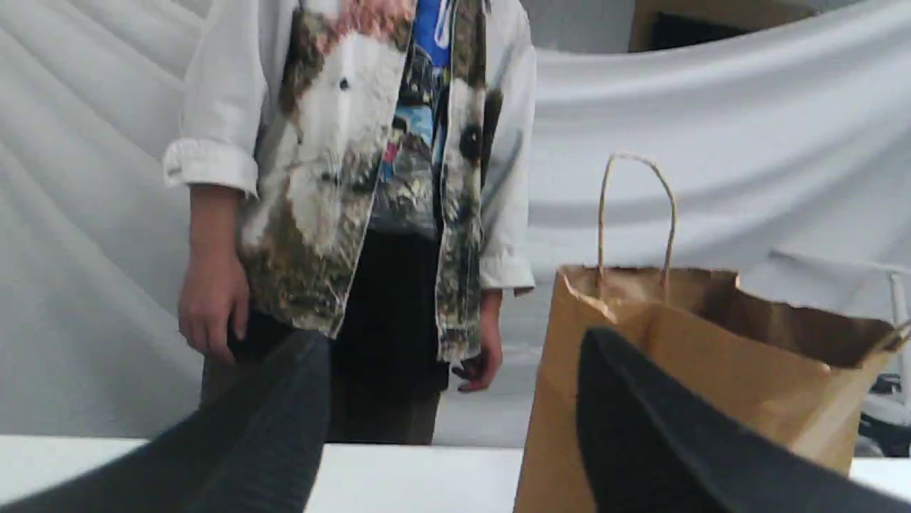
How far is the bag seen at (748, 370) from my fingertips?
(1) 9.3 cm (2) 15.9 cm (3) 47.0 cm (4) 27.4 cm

4

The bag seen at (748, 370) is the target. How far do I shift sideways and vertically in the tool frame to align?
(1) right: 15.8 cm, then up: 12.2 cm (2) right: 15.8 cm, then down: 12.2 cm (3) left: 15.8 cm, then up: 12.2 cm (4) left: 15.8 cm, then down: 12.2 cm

2

